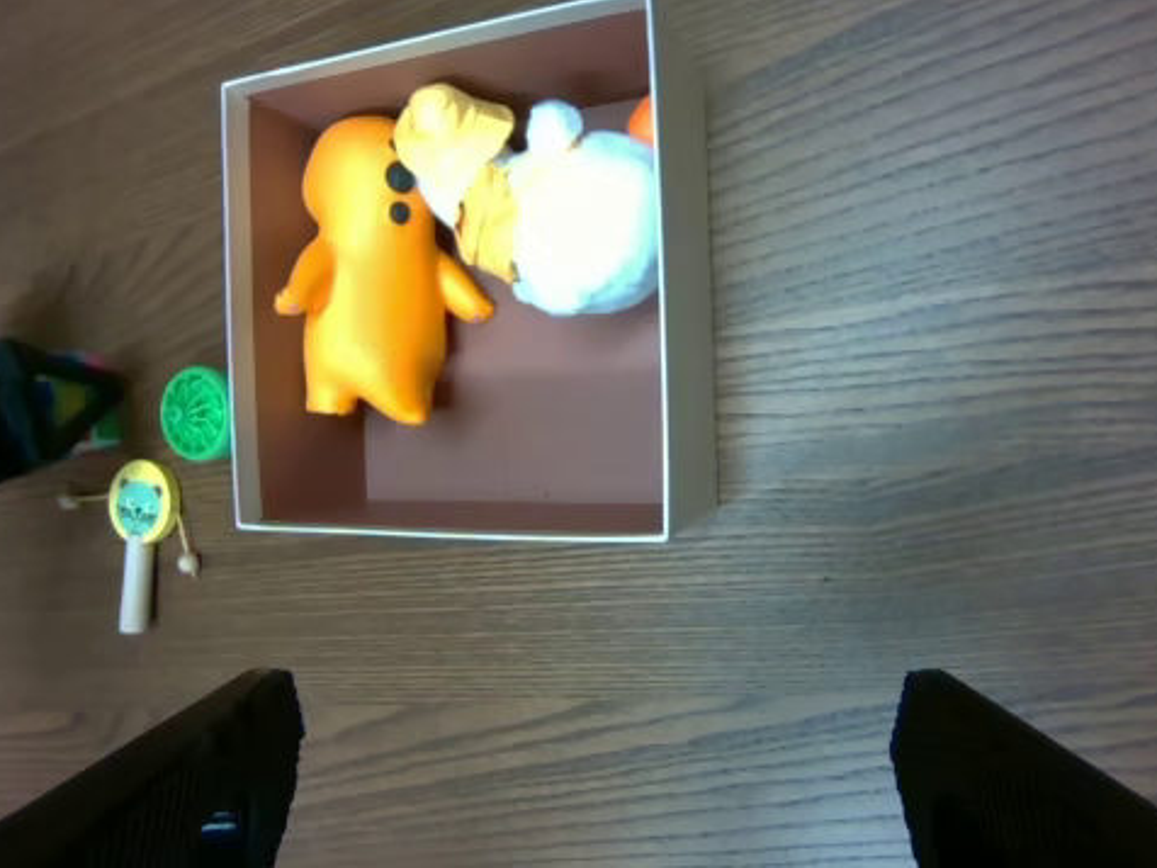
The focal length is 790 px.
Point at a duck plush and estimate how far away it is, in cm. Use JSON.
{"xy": [550, 210], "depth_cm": 30.8}
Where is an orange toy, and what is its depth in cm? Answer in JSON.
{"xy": [377, 283], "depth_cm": 34.7}
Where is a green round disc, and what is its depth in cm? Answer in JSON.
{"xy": [193, 407], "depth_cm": 43.4}
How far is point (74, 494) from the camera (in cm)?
49.5
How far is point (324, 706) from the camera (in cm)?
43.4
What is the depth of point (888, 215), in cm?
32.5
